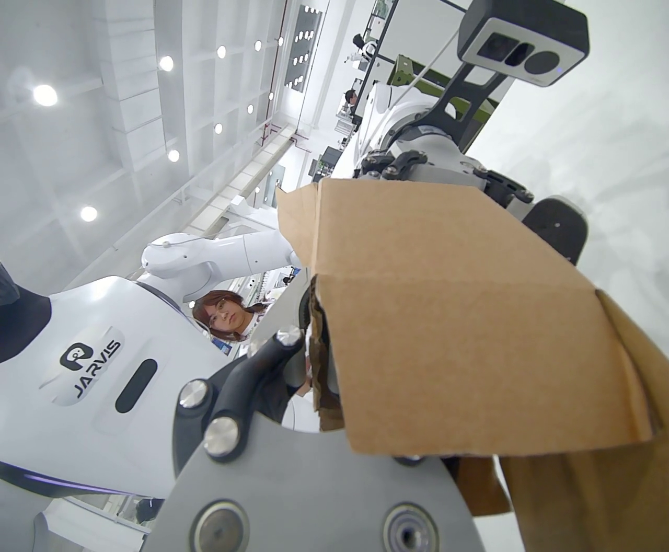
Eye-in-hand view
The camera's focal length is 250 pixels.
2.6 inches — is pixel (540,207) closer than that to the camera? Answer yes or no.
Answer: no
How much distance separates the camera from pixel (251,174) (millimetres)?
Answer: Approximately 5973 millimetres.
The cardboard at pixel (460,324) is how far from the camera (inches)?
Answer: Approximately 2.3 inches.
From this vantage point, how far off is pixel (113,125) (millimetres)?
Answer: Somewhere near 3651 millimetres.
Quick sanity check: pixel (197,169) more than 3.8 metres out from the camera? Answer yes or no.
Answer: yes
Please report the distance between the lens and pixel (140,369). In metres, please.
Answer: Close to 0.313 metres.
